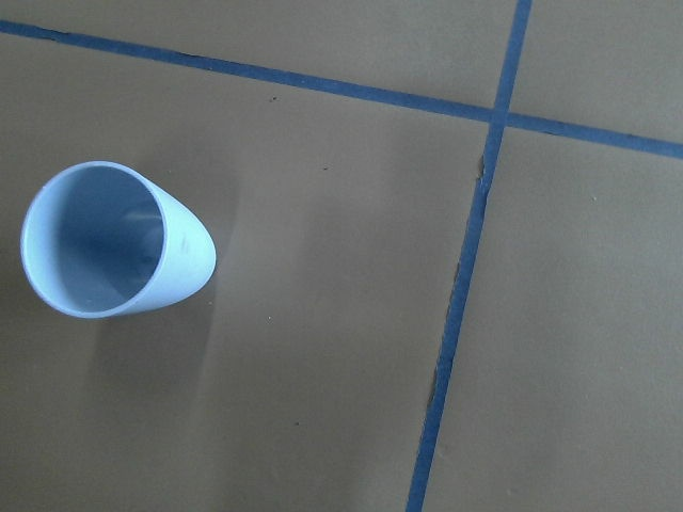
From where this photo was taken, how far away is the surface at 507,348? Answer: Approx. 32.6 cm
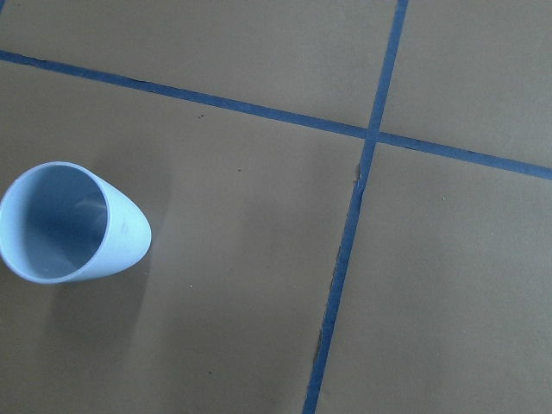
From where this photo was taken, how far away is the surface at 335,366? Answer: Approx. 33.2 cm
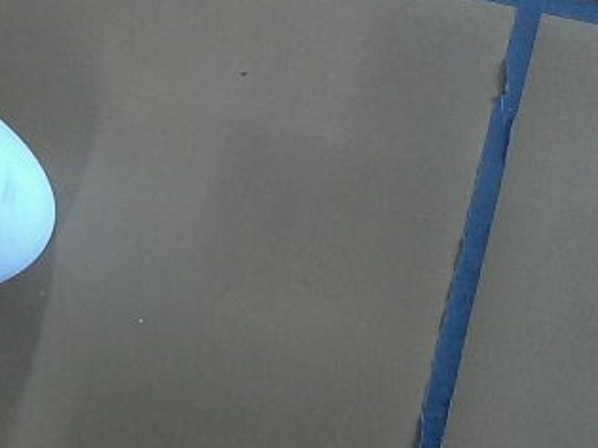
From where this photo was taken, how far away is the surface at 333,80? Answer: Approx. 36.8 cm
